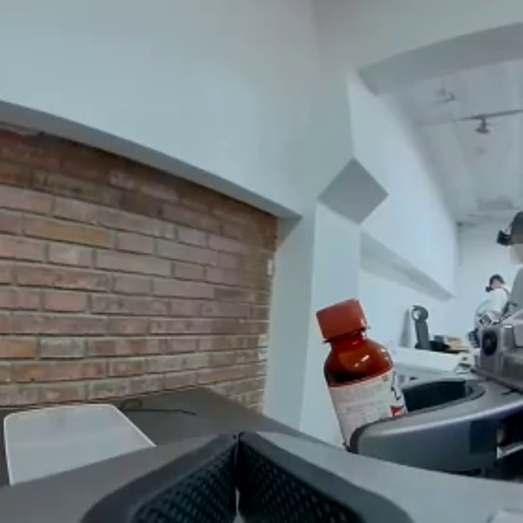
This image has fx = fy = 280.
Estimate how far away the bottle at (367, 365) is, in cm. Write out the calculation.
Actual size ~ 4.1 cm
Endpoints: (325, 378), (392, 359)
Apparent size = sqrt((392 - 325)**2 + (378 - 359)**2) = 70 px
Depth = focal length * actual size / apparent size = 280 * 4.1 / 70 = 16.4 cm
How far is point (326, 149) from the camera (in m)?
1.009
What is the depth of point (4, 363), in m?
0.548
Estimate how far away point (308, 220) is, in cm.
108.7
